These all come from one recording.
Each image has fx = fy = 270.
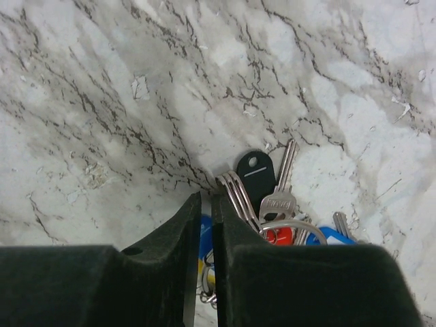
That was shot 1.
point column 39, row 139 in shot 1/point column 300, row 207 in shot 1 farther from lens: point column 300, row 207 in shot 1
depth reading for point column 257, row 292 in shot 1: 3 cm
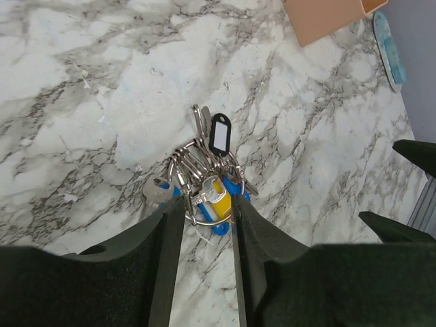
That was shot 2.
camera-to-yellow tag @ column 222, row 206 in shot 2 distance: 26 cm
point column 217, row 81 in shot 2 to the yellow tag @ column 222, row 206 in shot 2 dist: 13 cm
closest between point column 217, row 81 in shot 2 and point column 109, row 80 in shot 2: point column 109, row 80 in shot 2
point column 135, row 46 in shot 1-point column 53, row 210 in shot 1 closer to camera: point column 135, row 46 in shot 1
